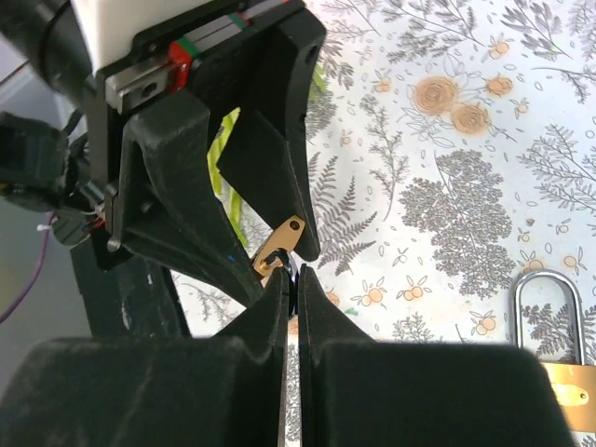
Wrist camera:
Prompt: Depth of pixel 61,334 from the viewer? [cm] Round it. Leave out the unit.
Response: 46

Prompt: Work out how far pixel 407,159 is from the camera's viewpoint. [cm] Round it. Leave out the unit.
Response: 35

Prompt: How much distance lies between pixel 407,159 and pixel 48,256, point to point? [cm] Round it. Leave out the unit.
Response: 48

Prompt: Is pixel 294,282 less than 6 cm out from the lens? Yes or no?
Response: No.

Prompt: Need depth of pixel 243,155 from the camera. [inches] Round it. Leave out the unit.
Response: 7

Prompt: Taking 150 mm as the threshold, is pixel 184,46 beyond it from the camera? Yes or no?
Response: No.

